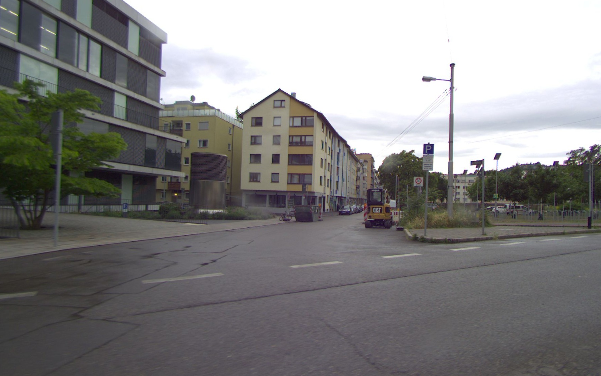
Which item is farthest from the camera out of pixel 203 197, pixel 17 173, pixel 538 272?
pixel 203 197

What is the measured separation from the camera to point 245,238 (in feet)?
40.6

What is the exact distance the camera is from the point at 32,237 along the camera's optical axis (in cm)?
1020

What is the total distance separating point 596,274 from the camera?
264 inches

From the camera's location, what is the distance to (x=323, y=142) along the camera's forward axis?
57741 millimetres

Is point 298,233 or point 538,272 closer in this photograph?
point 538,272

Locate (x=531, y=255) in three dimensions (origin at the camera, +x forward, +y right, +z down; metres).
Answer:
(8.95, 6.34, 1.77)

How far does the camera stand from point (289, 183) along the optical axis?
1976 inches

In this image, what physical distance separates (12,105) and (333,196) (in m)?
55.0

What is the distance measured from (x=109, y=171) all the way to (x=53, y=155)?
2234 centimetres

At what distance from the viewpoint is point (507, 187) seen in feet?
131

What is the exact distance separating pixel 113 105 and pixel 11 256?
2800cm

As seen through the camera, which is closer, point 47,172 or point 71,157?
point 47,172

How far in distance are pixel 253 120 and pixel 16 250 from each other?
4933 centimetres

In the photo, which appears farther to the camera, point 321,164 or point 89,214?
point 321,164

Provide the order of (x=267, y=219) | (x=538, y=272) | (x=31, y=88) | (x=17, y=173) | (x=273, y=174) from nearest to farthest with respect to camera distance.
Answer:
(x=538, y=272), (x=31, y=88), (x=17, y=173), (x=267, y=219), (x=273, y=174)

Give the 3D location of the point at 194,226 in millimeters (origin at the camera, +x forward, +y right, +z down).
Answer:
(16892, -5325, 1862)

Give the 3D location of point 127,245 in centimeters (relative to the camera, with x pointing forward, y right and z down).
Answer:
(984, -503, 162)

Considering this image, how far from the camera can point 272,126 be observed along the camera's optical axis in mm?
51055

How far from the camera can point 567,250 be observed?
388 inches

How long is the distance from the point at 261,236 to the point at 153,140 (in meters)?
24.7

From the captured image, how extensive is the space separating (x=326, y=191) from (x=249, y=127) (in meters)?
18.1

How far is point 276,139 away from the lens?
51171 mm
